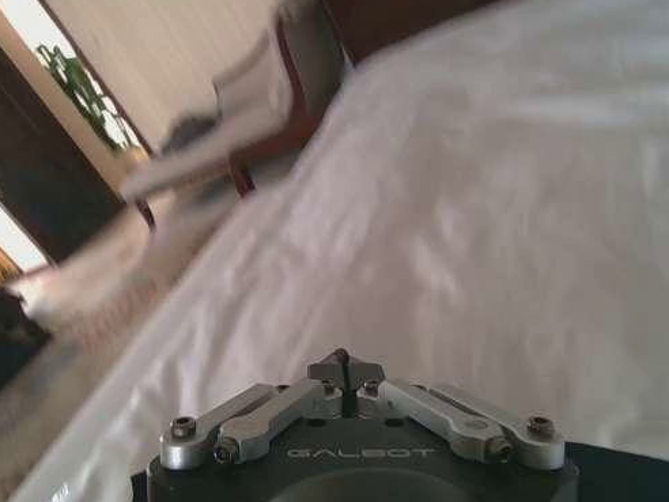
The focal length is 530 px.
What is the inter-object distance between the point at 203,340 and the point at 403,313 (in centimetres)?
28.8

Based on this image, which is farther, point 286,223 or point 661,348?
point 286,223

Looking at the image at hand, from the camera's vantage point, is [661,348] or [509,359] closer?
[661,348]

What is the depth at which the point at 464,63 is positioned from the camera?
3.477ft

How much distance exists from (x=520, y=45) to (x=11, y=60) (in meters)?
4.701

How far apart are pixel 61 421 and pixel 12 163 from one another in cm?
298.5

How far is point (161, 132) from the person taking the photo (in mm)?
4236

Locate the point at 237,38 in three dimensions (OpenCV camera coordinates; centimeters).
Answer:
(-66.2, -144.6, 359.1)

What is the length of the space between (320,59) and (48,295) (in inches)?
101.89

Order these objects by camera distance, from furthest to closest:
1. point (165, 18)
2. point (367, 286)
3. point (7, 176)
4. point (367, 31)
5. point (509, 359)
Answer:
point (7, 176), point (165, 18), point (367, 31), point (367, 286), point (509, 359)

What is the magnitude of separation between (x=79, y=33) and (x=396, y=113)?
3.792 meters

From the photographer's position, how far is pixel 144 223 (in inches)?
163.86

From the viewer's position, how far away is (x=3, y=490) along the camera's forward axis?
190.1 centimetres

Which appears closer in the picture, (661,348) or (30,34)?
(661,348)

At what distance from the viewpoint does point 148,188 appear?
3655 millimetres

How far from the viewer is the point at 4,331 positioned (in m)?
3.140

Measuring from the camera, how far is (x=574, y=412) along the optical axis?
1.185ft

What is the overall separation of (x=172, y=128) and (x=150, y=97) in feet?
1.666

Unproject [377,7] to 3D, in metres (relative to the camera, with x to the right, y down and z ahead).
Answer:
(0.223, -1.274, 2.779)

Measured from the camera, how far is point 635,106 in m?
0.606

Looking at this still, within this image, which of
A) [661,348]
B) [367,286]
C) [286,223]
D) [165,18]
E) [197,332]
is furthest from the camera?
[165,18]

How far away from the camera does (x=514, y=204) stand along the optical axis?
22.61 inches

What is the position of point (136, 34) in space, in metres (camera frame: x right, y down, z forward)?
(-1.430, -1.566, 3.781)
